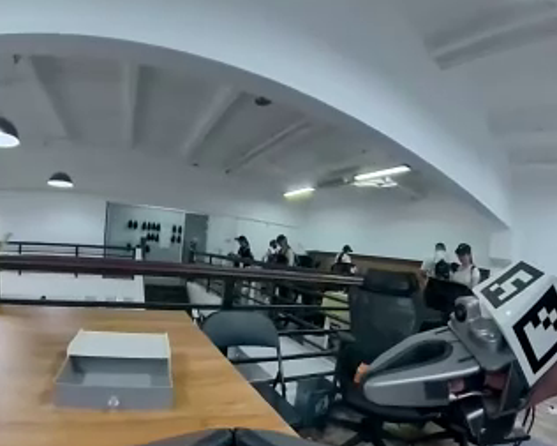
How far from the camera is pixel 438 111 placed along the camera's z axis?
9.662 feet

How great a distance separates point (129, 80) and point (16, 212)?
3916 mm

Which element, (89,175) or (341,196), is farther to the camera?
(341,196)

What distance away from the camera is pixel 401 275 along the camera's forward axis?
182.5 cm

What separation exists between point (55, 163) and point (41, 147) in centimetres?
51.5

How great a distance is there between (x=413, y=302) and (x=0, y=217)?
738.4 cm

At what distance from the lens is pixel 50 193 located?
15.787ft

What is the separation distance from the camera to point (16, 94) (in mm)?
3219

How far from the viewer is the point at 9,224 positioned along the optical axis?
4200 millimetres

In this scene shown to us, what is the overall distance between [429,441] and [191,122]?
6045 mm

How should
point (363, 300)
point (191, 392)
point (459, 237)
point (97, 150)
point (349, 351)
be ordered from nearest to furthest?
point (191, 392), point (349, 351), point (363, 300), point (459, 237), point (97, 150)

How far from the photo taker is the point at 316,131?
5.158 meters

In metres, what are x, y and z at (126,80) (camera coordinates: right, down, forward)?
(-2.251, -2.393, 3.747)

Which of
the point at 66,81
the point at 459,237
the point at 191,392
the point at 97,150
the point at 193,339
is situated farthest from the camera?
the point at 97,150

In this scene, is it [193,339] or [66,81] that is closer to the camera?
[193,339]

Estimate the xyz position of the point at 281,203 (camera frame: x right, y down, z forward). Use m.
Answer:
(0.069, -0.488, 6.815)

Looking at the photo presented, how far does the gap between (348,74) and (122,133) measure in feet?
16.768

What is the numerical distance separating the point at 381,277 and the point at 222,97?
384.7 centimetres

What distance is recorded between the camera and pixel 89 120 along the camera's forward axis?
468.6cm

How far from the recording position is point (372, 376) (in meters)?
0.217

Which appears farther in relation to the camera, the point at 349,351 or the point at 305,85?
the point at 305,85

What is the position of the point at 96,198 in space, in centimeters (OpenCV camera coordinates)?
(-411.8, -77.8, 538.3)

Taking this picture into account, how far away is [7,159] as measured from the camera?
4178mm
